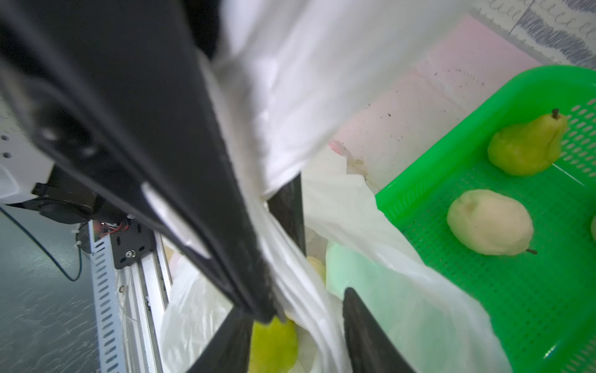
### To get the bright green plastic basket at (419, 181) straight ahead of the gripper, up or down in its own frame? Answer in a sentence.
Move the gripper down.

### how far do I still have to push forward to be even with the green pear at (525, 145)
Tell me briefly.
The green pear at (525, 145): 0.185 m.

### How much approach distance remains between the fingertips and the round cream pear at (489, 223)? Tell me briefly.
Approx. 0.124 m.

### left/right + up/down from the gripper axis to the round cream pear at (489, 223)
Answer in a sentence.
Move the gripper 0.211 m right and 0.051 m down.

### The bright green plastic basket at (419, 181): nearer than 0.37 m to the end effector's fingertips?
yes

